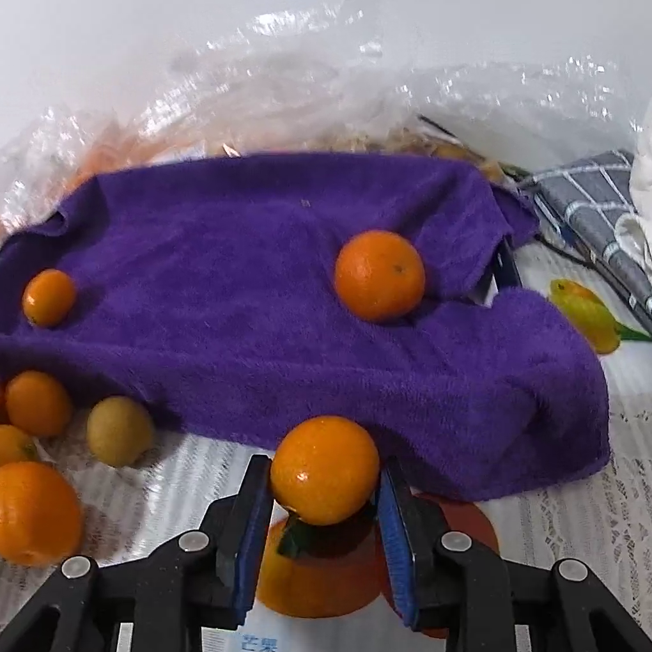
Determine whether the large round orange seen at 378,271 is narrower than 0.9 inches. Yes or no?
no
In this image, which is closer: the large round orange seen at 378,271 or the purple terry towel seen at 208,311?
the large round orange
